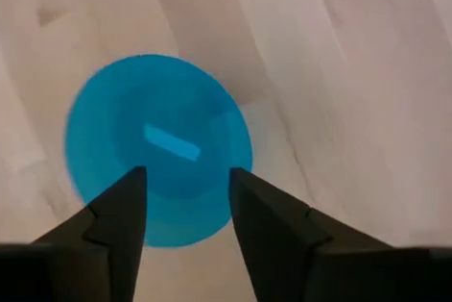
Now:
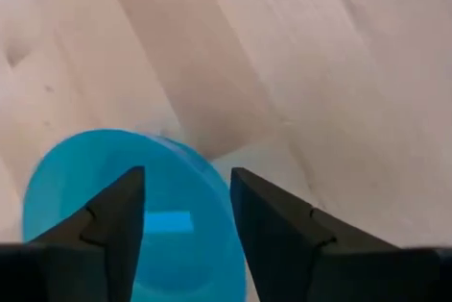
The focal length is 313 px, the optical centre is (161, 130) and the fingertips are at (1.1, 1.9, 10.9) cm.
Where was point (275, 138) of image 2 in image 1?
[267, 100]
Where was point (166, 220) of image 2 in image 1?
[179, 146]
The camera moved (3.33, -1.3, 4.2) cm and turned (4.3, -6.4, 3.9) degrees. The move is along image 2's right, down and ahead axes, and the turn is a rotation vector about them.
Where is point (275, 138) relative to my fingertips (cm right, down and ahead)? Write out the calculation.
Match in image 1: (267, 100)
Lens distortion: small
Corrected for the turn = (267, 100) rotated by (-4.3, 6.4, -3.9) degrees = (305, 114)
Parallax in x = 305 - 275 = 30 px
Pixels from centre = 305 - 161 = 144 px
Depth = (focal length × move right - pixels from centre × move ahead) / parallax = (313 × 3.33 - 144 × 4.2) / 30 = (1042.29 - 604.8) / 30 = 437.49 / 30 = 14.6 cm
Right of the camera = (x - centre x) × depth / focal length = (275 - 161) × 14.6 / 313 = 5.3 cm
Down from the camera = (y - centre y) × depth / focal length = (138 - 130) × 14.6 / 313 = 0.4 cm
From the fingertips = (right, down, depth) - fingertips = (5.3, 0.4, 14.6) - (1.1, 1.9, 10.9) = (4.2, -1.5, 3.7) cm
If I closed now, would that point be between the fingertips? no
